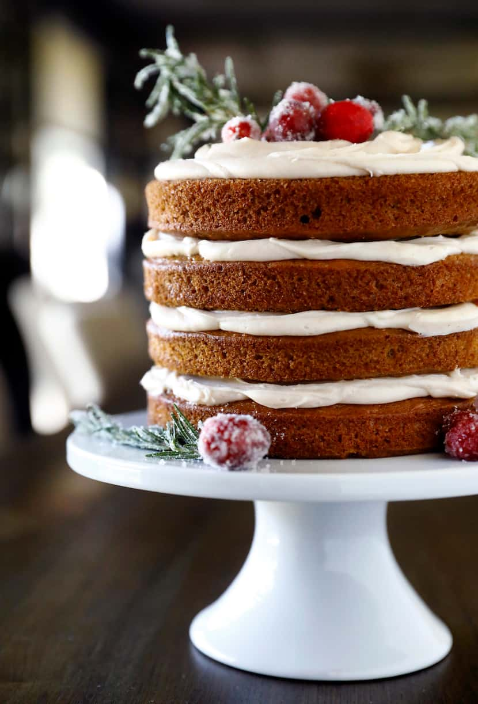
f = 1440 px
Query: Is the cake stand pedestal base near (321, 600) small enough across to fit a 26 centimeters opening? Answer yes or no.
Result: yes
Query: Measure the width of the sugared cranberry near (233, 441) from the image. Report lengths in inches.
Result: 0.8 inches
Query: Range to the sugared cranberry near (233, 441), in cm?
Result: 53.9 centimeters
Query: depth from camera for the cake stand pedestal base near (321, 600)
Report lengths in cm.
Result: 61.2 centimeters
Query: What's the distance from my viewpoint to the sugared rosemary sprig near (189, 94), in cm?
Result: 64.5 centimeters
